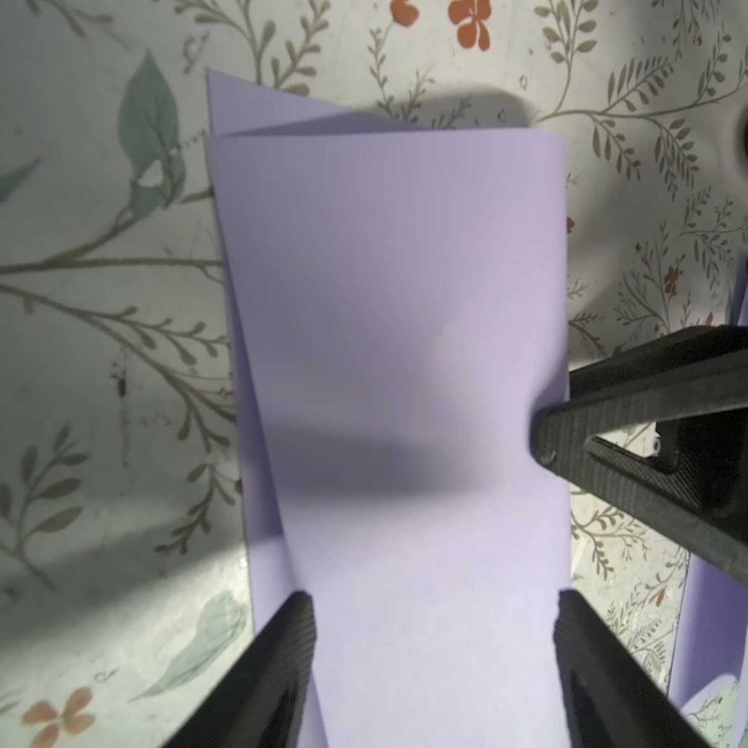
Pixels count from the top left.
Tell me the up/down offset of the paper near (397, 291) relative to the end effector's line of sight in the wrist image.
Up 5.6 centimetres.

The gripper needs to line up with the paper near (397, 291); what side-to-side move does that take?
Left 0.9 centimetres.

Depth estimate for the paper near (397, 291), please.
~11.0 centimetres.

